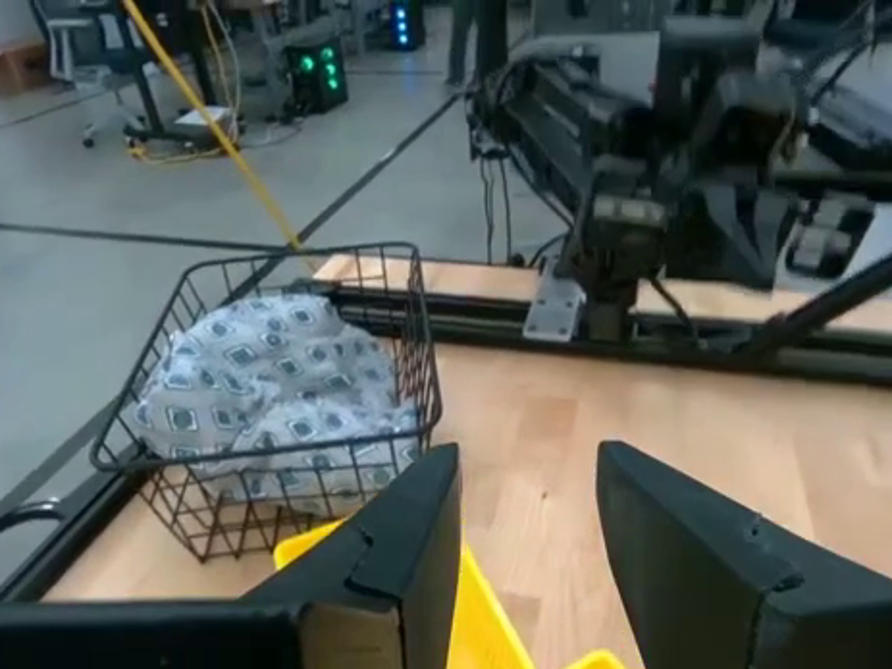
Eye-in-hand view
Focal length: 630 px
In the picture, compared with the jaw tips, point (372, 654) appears lower.
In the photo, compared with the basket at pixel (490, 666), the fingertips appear higher.
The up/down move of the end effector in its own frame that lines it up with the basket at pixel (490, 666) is 243 millimeters down.
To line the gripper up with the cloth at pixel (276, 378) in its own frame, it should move 170 millimeters left and 136 millimeters down.
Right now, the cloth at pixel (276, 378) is 430 millimeters from the gripper tips.
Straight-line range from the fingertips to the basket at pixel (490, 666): 305 millimeters.
